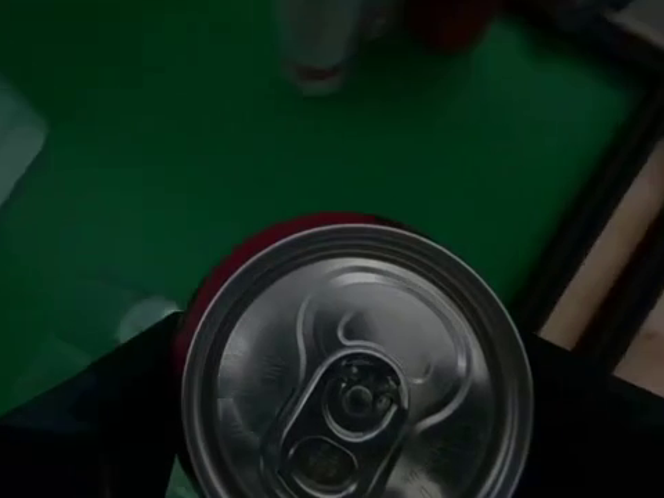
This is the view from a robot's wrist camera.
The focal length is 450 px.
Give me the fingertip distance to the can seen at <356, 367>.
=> About 0.05 m.
